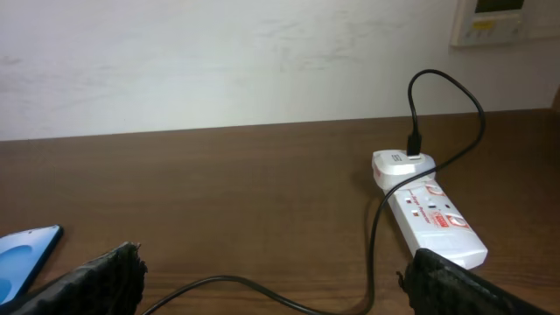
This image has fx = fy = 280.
1. What is the distance that the fingertips are from the phone at (28, 245)?
39.7 centimetres.
